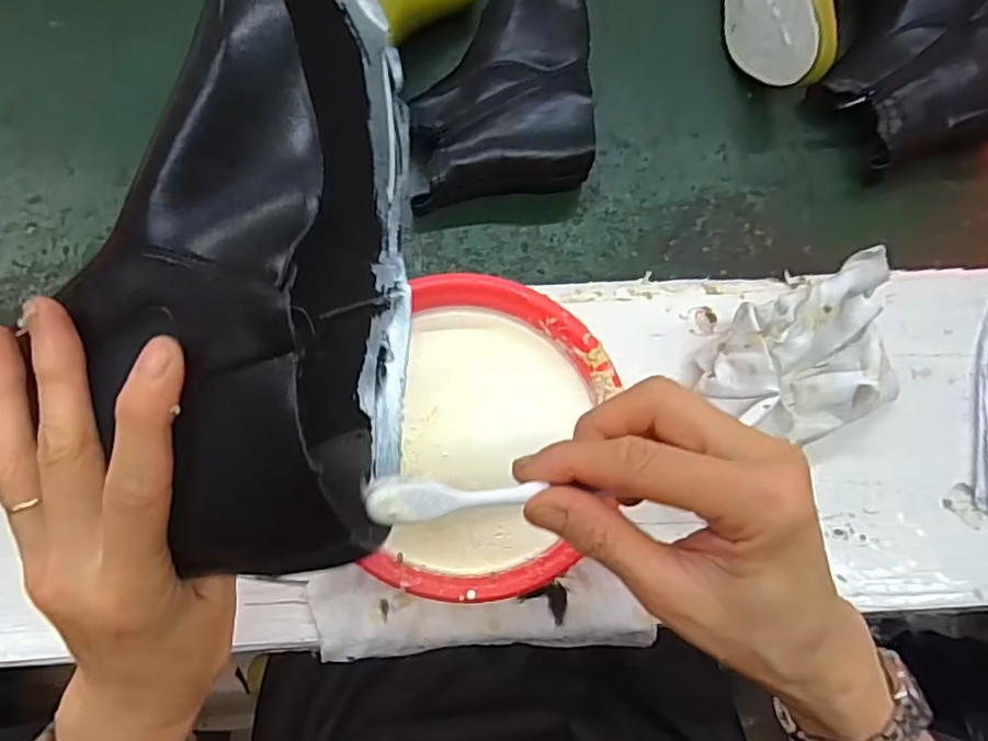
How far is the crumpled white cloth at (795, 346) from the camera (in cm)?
41.9
